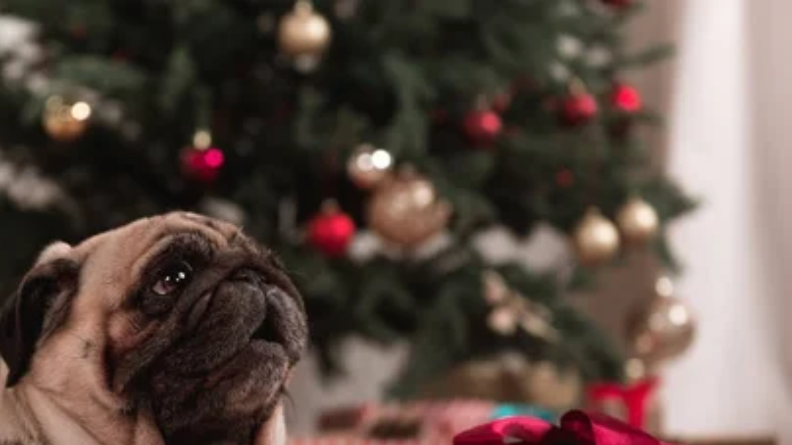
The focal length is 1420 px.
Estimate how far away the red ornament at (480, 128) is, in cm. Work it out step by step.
Edges: (462, 126), (503, 126)
True span: about 10.1 cm
Span in the image = 503 - 462 = 41 px
Distance from the camera = focal length * true span / span in the image = 1420 * 10.1 / 41 = 349.8 cm
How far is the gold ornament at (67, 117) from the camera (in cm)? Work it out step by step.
Edges: (42, 114), (91, 114)
True span: about 12.0 cm
Span in the image = 91 - 42 = 49 px
Distance from the camera = focal length * true span / span in the image = 1420 * 12.0 / 49 = 347.8 cm
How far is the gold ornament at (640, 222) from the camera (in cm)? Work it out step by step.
Edges: (636, 195), (636, 243)
True span: about 12.8 cm
Span in the image = 243 - 195 = 48 px
Distance from the camera = focal length * true span / span in the image = 1420 * 12.8 / 48 = 378.7 cm
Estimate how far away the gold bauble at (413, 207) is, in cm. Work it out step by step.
Edges: (375, 234), (434, 186)
True span: about 18.5 cm
Span in the image = sqrt((434 - 375)^2 + (234 - 186)^2) = 76 px
Distance from the camera = focal length * true span / span in the image = 1420 * 18.5 / 76 = 345.7 cm
